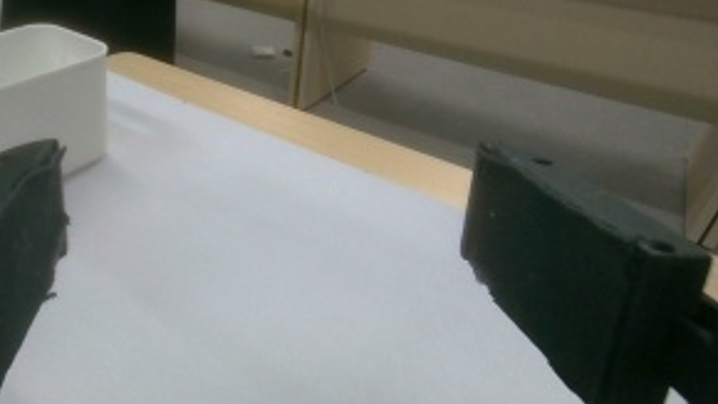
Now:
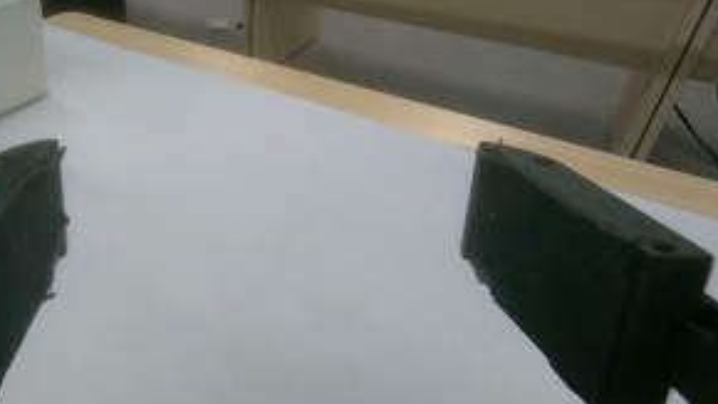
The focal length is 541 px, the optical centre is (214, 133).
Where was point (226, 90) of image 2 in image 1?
[294, 161]
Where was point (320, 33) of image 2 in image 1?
[370, 64]
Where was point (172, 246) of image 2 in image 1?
[240, 364]
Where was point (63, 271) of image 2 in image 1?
[120, 390]
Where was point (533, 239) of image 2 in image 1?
on the gripper
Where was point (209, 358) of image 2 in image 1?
out of view
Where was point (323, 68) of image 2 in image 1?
[371, 101]
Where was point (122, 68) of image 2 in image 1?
[182, 127]
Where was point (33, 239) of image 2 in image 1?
on the gripper
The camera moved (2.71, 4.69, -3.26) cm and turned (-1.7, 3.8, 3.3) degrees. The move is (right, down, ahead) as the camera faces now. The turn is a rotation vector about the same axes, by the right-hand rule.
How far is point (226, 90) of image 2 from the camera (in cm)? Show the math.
Same point in image 1: (294, 161)
Lens distortion: small
Without the rotation = (294, 161) rotated by (1.7, -3.8, -3.3) degrees = (259, 141)
Parallax in y = 141 - 90 = 51 px
Pixels from centre = 141 - 133 = 8 px
Depth = (focal length * move down - pixels from centre * move ahead) / parallax = (541 * 4.69 - 8 * (-3.26)) / 51 = (2537.29 - (-26.08)) / 51 = 2563.37 / 51 = 50.3 cm
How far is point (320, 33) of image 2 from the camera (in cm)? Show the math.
Same point in image 1: (370, 64)
Lens distortion: small
Without the rotation = (370, 64) rotated by (1.7, -3.8, -3.3) degrees = (328, 41)
Parallax in x = 328 - 320 = 8 px, too small to triangulate
Depth by eye: about 259.2 cm
